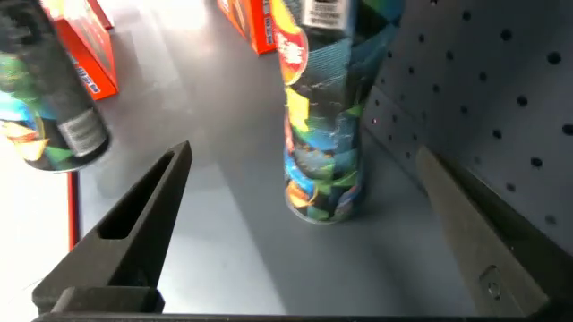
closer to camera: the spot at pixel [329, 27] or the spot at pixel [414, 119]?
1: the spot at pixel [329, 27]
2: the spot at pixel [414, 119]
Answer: 1: the spot at pixel [329, 27]
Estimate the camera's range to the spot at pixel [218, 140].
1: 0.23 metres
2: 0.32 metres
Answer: 2: 0.32 metres
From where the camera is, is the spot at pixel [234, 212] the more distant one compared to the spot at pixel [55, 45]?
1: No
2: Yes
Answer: 2: Yes
